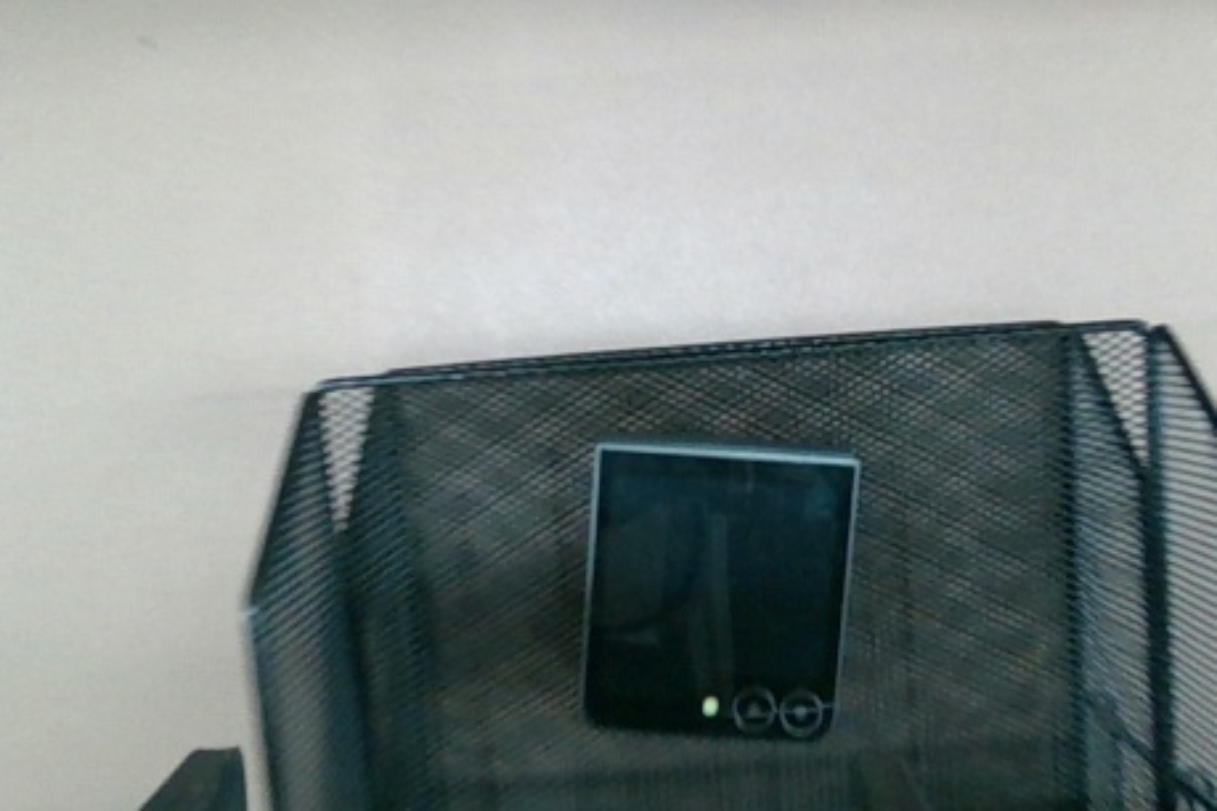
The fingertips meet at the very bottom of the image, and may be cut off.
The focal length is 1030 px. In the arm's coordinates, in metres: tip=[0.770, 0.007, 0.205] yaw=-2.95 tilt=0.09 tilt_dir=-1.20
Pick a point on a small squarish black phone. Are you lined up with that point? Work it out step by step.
Small squarish black phone: at (722, 594)
Going straight down, the gripper lands at: (590, 601)
Offset right in the image ≈ 0.037 m
Offset up in the image ≈ 0.003 m
Image right, in the arm's axes = (cos(yaw), sin(yaw)) = (cos(-2.95), sin(-2.95)) = (-0.982, -0.190)
Image up, in the arm's axes = (-sin(yaw), cos(yaw)) = (0.190, -0.982)
Move = offset right × image right + offset up × image up = 0.037 × (-0.982, -0.190) + 0.003 × (0.190, -0.982) = (-0.036, -0.010) m
Goal = tip + move = (0.770, 0.007) + (-0.036, -0.010) = (0.734, -0.003) m
Distance to move = √((-0.036)² + (-0.010)²) = 0.037 m
Lined up (within 0.02 m)? 0.037 ≥ 0.02, so no
